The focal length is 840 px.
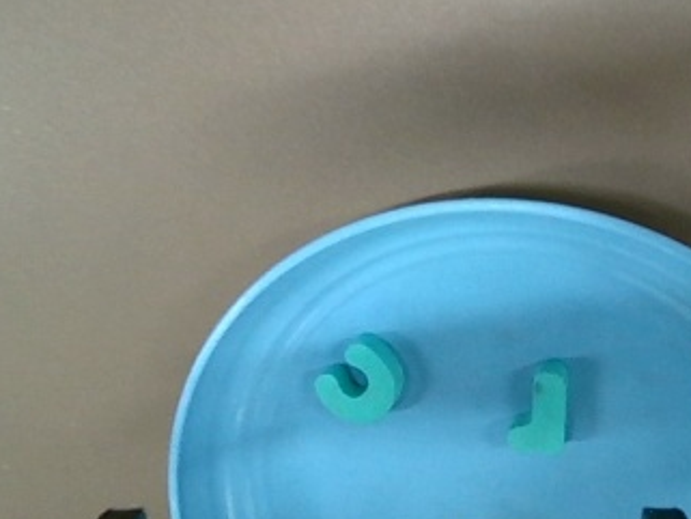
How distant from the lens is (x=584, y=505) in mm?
233

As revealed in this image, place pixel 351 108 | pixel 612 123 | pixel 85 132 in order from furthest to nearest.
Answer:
pixel 85 132
pixel 351 108
pixel 612 123

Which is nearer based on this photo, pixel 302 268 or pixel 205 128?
pixel 302 268

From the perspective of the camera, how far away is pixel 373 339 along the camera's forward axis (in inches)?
9.28

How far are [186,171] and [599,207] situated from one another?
0.12m

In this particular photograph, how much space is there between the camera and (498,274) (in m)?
0.22

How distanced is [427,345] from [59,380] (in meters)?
0.13

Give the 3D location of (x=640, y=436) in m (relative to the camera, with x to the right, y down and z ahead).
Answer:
(0.080, 0.048, 0.220)

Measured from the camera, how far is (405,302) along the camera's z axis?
230 millimetres

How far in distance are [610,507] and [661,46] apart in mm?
127

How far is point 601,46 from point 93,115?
0.478 ft

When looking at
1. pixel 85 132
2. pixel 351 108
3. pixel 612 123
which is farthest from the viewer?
pixel 85 132

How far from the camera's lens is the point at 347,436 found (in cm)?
25.0

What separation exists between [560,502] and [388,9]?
0.473 feet

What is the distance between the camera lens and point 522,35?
0.20 m

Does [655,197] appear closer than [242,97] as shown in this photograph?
Yes

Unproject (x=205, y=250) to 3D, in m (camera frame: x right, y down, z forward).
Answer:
(-0.040, -0.003, 0.252)

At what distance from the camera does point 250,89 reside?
0.759 ft

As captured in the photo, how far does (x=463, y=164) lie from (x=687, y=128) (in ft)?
0.19

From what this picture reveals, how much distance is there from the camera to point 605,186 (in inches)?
8.18

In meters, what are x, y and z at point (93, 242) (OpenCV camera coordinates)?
(-0.076, -0.006, 0.264)

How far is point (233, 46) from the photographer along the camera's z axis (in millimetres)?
229
